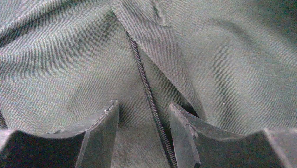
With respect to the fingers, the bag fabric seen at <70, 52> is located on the left.
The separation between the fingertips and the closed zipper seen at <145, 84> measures 0.019 metres.
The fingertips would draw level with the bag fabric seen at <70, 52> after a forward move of 0.042 metres.
